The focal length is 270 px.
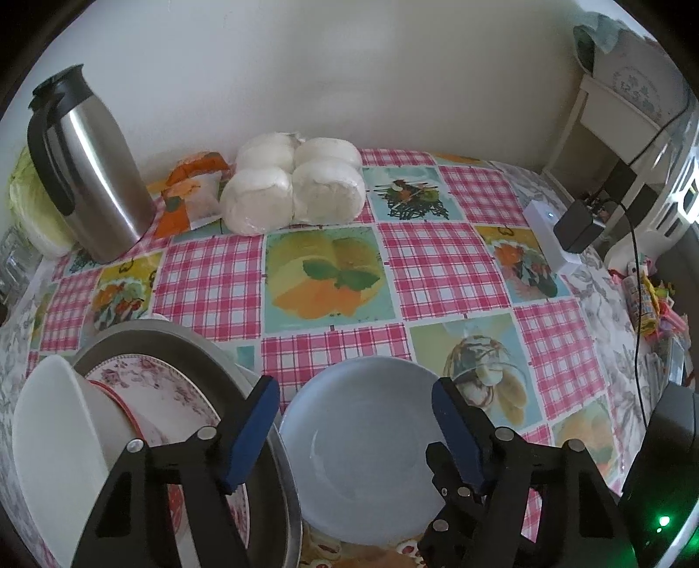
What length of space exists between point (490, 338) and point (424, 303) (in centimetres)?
7.3

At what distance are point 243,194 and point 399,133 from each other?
0.318 m

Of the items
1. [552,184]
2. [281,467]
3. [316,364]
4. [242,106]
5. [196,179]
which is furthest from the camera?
[552,184]

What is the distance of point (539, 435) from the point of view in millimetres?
185

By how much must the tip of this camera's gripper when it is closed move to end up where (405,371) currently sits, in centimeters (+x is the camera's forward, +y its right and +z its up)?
(3.0, 3.2, -0.5)

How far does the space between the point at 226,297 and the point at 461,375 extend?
0.223m

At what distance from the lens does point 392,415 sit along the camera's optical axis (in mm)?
166

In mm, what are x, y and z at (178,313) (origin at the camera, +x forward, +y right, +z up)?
(219, -169, -5)

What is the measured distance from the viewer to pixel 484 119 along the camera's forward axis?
0.365 metres

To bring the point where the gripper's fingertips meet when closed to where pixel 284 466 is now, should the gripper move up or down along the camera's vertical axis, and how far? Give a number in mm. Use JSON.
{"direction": "down", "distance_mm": 49}

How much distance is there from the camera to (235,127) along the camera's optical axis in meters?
0.326

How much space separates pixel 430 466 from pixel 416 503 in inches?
1.09

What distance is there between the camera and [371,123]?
368 mm

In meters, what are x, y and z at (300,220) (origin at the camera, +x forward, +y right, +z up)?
(0.266, -0.056, 0.091)

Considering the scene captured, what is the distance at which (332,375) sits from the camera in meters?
0.156

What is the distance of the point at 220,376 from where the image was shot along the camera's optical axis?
143mm

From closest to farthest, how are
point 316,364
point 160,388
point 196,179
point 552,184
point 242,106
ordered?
point 160,388, point 316,364, point 196,179, point 242,106, point 552,184

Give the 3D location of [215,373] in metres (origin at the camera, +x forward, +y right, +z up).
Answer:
(0.144, -0.084, -0.040)

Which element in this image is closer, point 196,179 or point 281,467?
point 281,467

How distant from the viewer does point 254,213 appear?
9.38 inches

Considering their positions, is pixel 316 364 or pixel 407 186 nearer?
pixel 316 364

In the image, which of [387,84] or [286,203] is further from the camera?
[387,84]

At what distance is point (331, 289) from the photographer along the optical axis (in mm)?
243

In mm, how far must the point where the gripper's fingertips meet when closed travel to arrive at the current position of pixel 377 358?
33

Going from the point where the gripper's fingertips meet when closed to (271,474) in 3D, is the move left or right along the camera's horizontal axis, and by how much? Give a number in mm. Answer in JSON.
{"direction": "left", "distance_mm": 44}

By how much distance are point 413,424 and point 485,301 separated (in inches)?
6.01

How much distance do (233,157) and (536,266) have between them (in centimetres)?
48.9
